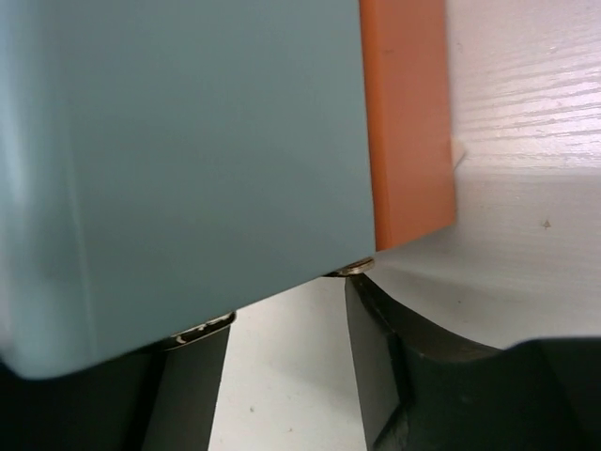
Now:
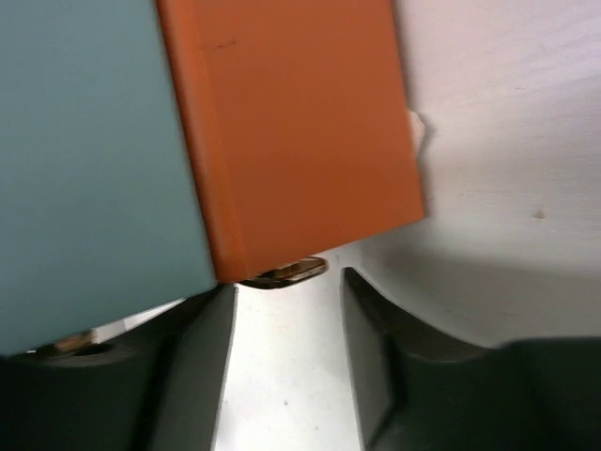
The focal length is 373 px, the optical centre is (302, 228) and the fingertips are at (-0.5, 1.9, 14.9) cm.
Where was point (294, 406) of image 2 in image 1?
[264, 411]
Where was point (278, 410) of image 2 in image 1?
[242, 417]
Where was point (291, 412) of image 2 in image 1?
[260, 417]
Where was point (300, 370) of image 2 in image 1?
[276, 374]
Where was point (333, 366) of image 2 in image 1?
[310, 371]
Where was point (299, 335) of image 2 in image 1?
[283, 338]
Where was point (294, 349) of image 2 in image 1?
[274, 353]
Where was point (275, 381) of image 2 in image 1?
[243, 387]
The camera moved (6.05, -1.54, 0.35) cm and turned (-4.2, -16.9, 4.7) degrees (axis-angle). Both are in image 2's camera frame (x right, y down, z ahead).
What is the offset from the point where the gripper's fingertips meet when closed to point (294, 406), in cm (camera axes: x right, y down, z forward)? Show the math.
Same point in image 1: (264, 411)
Lens distortion: small
Without the rotation = (264, 411) rotated by (4.2, 16.9, -4.7) degrees = (388, 379)
Shift in x = 388 − 294 = 94 px
Pixels from centre = 388 − 302 = 86 px
Depth = (focal length × move right − pixels from centre × move ahead) / shift = (373 × 6.05 − 86 × 0.35) / 94 = (2256.65 − 30.1) / 94 = 2226.55 / 94 = 23.7 cm
Right of the camera = (x − centre x) × depth / focal length = (294 − 302) × 23.7 / 373 = -0.5 cm
Down from the camera = (y − centre y) × depth / focal length = (406 − 228) × 23.7 / 373 = 11.3 cm
From the fingertips = (right, down, depth) − fingertips = (-0.5, 11.3, 23.7) − (-0.5, 1.9, 14.9) = (0.0, 9.4, 8.8) cm
Would the fingertips close on that exact spot? no
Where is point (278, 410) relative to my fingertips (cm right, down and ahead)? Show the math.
Same point in image 1: (242, 417)
Lens distortion: small
Without the rotation = (242, 417) rotated by (4.2, 16.9, -4.7) degrees = (367, 384)
Shift in x = 367 − 278 = 89 px
Pixels from centre = 367 − 302 = 65 px
Depth = (focal length × move right − pixels from centre × move ahead) / shift = (373 × 6.05 − 65 × 0.35) / 89 = (2256.65 − 22.75) / 89 = 2233.9 / 89 = 25.1 cm
Right of the camera = (x − centre x) × depth / focal length = (278 − 302) × 25.1 / 373 = -1.6 cm
Down from the camera = (y − centre y) × depth / focal length = (410 − 228) × 25.1 / 373 = 12.2 cm
From the fingertips = (right, down, depth) − fingertips = (-1.6, 12.2, 25.1) − (-0.5, 1.9, 14.9) = (-1.1, 10.3, 10.2) cm
Would the fingertips close on that exact spot? no
